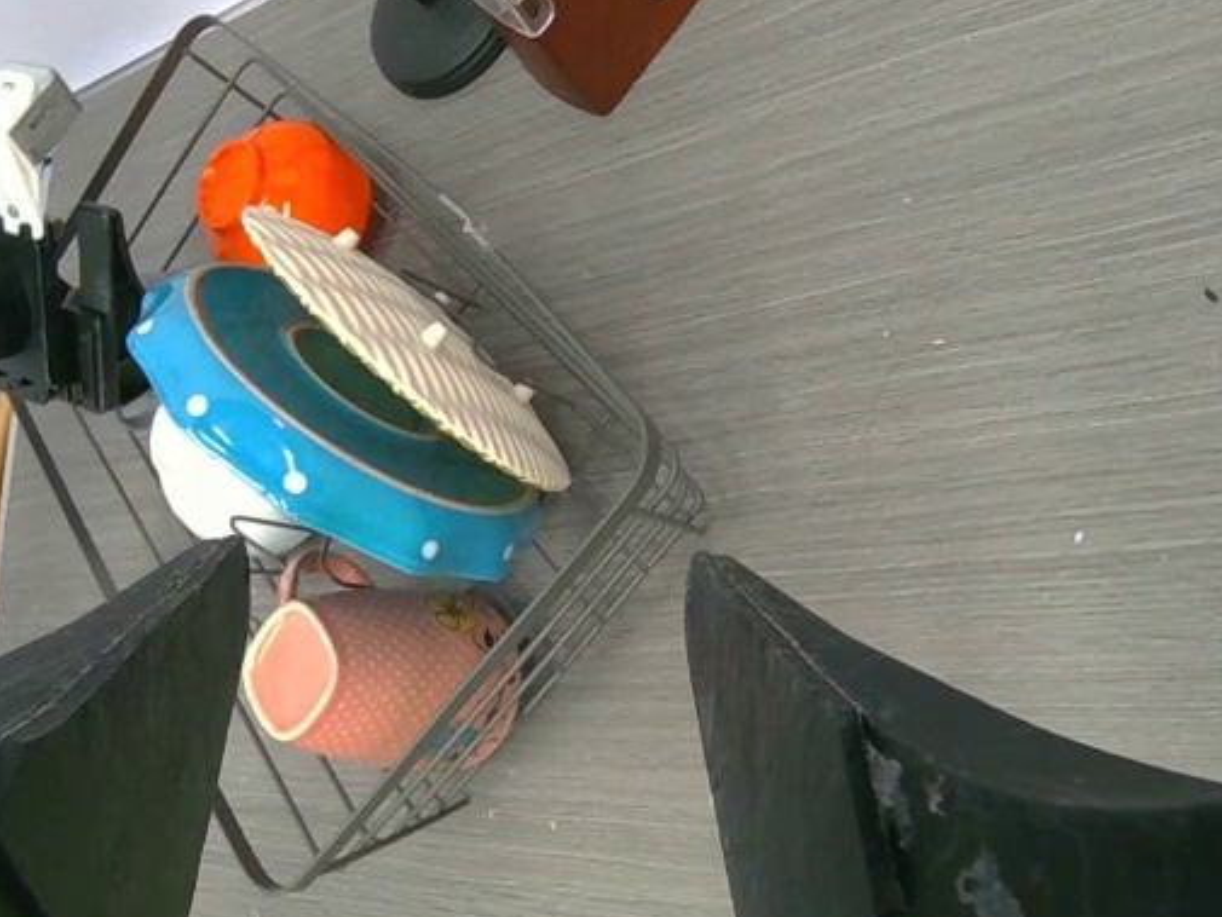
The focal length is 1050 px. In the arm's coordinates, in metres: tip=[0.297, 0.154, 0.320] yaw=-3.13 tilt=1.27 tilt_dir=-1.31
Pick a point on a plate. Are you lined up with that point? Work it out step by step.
Plate: pixel (264, 388)
Going straight down, the gripper lands at: (980, 696)
Error right in the image ≈ -0.184 m
Error up in the image ≈ 0.103 m
Image right, in the arm's axes = (cos(yaw), sin(yaw)) = (cos(-3.13), sin(-3.13)) = (-1.000, -0.012)
Image up, in the arm's axes = (-sin(yaw), cos(yaw)) = (0.012, -1.000)
Move = error right · image right + error up · image up = -0.184 · (-1.000, -0.012) + 0.103 · (0.012, -1.000) = (0.185, -0.101) m
Target = tip + move = (0.297, 0.154) + (0.185, -0.101) = (0.482, 0.053) m
Length of the move = √(0.185² + (-0.101)²) = 0.211 m
Lined up (within 0.02 m)? 0.211 ≥ 0.02, so no
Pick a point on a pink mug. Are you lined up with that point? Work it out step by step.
Pink mug: pixel (364, 654)
Going straight down, the gripper lands at: (980, 696)
Error right in the image ≈ -0.194 m
Error up in the image ≈ 0.016 m
Image right, in the arm's axes = (cos(yaw), sin(yaw)) = (cos(-3.13), sin(-3.13)) = (-1.000, -0.012)
Image up, in the arm's axes = (-sin(yaw), cos(yaw)) = (0.012, -1.000)
Move = error right · image right + error up · image up = -0.194 · (-1.000, -0.012) + 0.016 · (0.012, -1.000) = (0.194, -0.014) m
Target = tip + move = (0.297, 0.154) + (0.194, -0.014) = (0.491, 0.140) m
Length of the move = √(0.194² + (-0.014)²) = 0.195 m
Lined up (within 0.02 m)? 0.195 ≥ 0.02, so no
